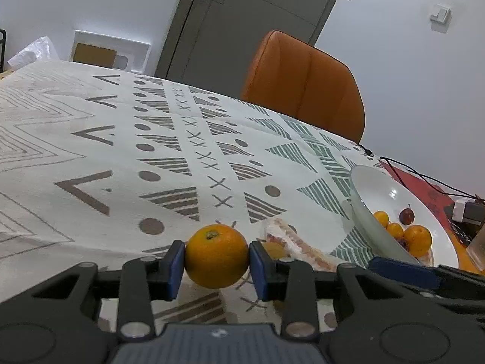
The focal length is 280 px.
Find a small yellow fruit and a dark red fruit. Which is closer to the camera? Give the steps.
Small yellow fruit: at (216, 259), depth ≈ 13.2 cm
Dark red fruit: at (407, 217), depth ≈ 34.7 cm
Depths: 13.2 < 34.7
Closer: small yellow fruit
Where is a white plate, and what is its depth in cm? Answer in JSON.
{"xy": [375, 191], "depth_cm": 36.9}
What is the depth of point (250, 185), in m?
0.27
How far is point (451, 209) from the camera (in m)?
0.61
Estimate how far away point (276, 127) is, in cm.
44.3
